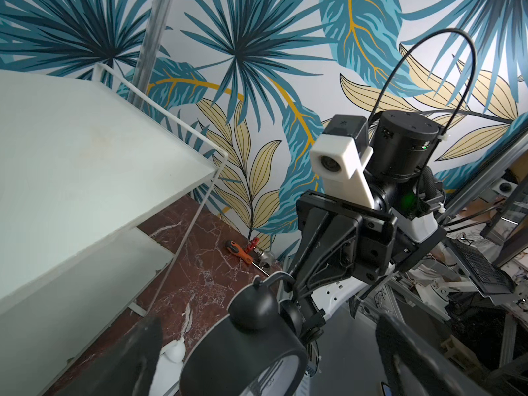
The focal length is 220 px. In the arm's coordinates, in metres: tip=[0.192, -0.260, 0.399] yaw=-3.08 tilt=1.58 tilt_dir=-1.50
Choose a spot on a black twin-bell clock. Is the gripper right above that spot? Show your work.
Black twin-bell clock: at (243, 360)
Spot straight below the gripper: (213, 388)
Offset right in the image ~ 0.014 m
Offset up in the image ~ 0.016 m
Image right, in the arm's axes = (cos(yaw), sin(yaw)) = (cos(-3.08), sin(-3.08)) = (-0.998, -0.062)
Image up, in the arm's axes = (-sin(yaw), cos(yaw)) = (0.062, -0.998)
Move = offset right * image right + offset up * image up = 0.014 * (-0.998, -0.062) + 0.016 * (0.062, -0.998) = (-0.013, -0.017) m
New position = tip + move = (0.192, -0.260) + (-0.013, -0.017) = (0.179, -0.277) m
Length of the move = sqrt((-0.013)**2 + (-0.017)**2) = 0.021 m
Lined up (within 0.02 m)? 0.021 >= 0.02, so no
